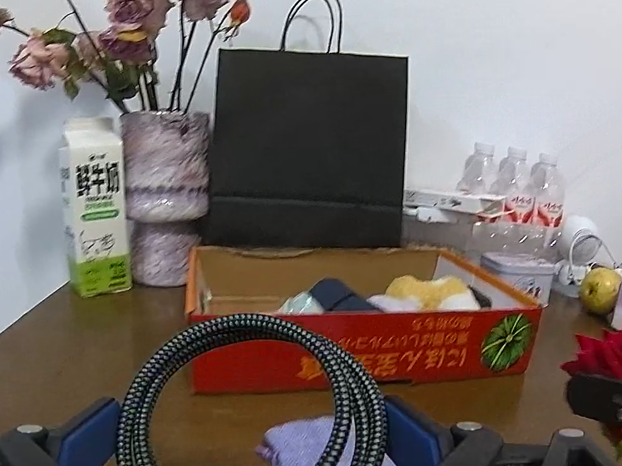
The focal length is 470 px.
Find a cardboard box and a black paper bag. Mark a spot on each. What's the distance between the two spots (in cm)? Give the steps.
Cardboard box: pixel (429, 346), depth ~ 37.7 cm
Black paper bag: pixel (310, 130), depth ~ 57.4 cm
Difference across the image ~ 26.1 cm
Depth difference = 57.4 - 37.7 = 19.7 cm
Total distance = sqrt(difference across the image**2 + depth difference**2) = sqrt(26.1**2 + 19.7**2) = 32.7 cm
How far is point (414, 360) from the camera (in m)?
0.38
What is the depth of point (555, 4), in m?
0.57
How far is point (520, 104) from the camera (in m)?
0.64
